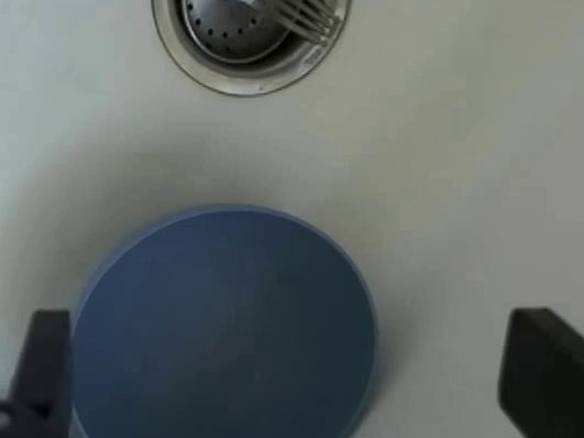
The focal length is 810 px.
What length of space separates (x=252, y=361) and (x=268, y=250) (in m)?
0.075

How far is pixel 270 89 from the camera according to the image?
1.555 feet

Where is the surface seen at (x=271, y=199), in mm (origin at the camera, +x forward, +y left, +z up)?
(492, 14, 11)

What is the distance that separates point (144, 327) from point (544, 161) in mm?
248

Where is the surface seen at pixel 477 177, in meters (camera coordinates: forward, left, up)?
(0.511, -0.107, 0.024)

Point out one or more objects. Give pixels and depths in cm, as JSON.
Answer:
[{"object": "blue bowl", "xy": [226, 350], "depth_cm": 48.0}]

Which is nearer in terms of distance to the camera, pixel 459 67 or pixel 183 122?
pixel 183 122

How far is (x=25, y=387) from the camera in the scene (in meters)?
0.120

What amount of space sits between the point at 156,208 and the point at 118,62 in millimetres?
87

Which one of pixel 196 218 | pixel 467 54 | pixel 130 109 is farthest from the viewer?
pixel 467 54

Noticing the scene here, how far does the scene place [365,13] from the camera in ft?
1.569

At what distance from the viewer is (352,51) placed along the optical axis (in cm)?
48.2

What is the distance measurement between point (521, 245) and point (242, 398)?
178 mm

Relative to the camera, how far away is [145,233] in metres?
0.406

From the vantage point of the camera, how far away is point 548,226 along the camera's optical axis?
47.0 centimetres

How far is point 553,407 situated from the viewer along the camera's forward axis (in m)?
0.151

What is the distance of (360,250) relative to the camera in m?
0.510

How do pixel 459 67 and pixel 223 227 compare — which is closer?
pixel 223 227
